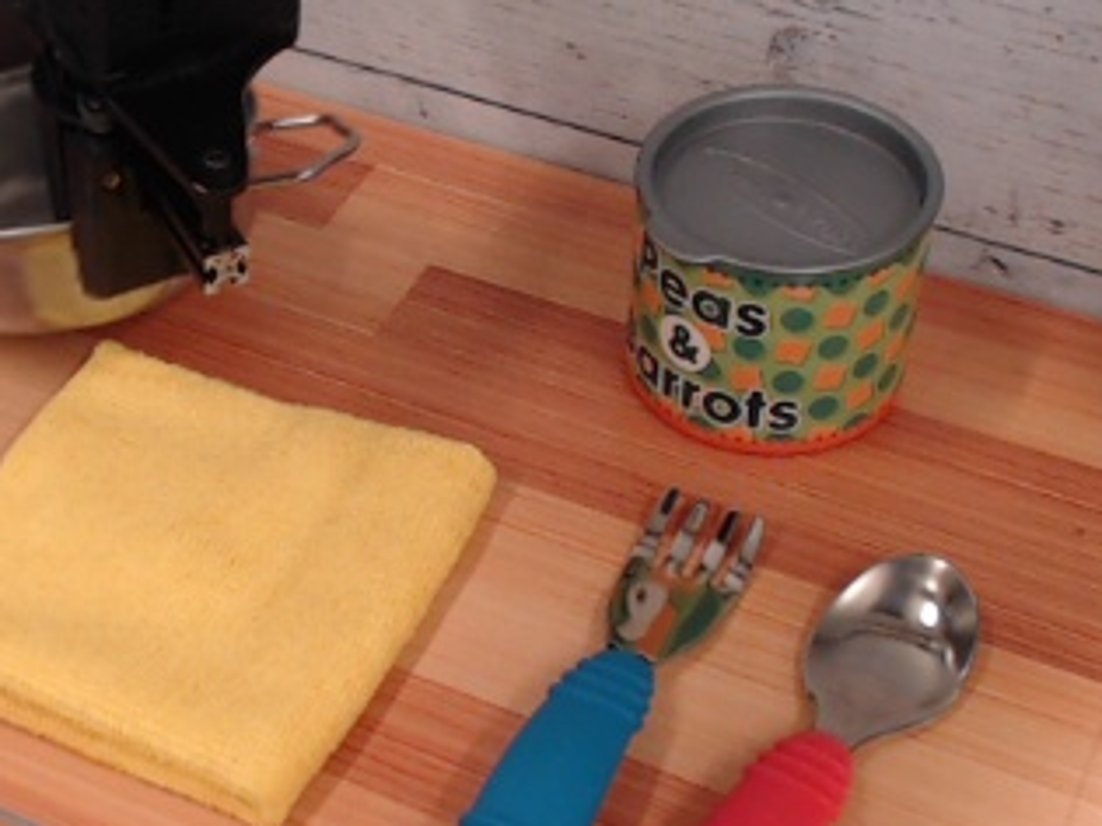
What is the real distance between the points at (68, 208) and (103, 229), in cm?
2.8
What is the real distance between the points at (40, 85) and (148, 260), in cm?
4.6
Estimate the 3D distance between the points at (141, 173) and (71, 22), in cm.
3.4
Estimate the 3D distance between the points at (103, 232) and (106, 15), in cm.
5.4
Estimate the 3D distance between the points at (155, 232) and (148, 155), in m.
0.033
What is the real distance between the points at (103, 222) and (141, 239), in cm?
2.1
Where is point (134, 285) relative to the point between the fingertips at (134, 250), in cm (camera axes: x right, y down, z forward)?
0.1, 0.9, -0.8
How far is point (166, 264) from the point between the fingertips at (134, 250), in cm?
1.2
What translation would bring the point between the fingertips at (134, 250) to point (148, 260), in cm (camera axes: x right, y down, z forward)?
0.5, 0.4, -1.2
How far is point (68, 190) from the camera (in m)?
0.478
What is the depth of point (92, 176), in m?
0.450
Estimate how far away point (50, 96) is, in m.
0.459
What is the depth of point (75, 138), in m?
0.468
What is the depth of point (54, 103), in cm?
45.8
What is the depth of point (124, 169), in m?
0.444
